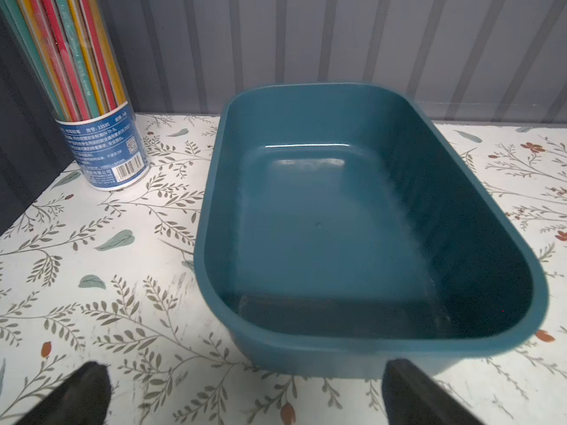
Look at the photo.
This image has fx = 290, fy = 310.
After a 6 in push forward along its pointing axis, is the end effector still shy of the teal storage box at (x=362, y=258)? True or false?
false
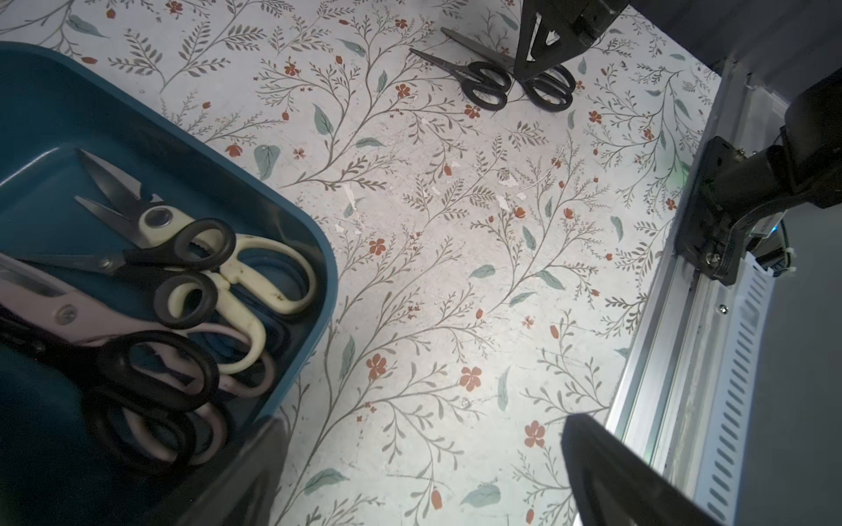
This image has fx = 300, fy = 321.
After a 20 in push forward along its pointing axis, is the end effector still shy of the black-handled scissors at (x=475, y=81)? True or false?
false
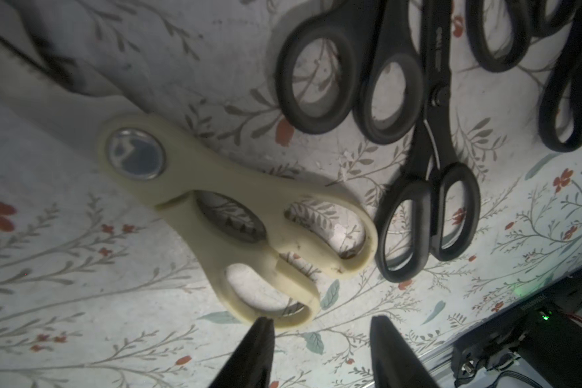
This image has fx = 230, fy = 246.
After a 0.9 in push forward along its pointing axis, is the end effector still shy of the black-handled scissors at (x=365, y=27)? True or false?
true
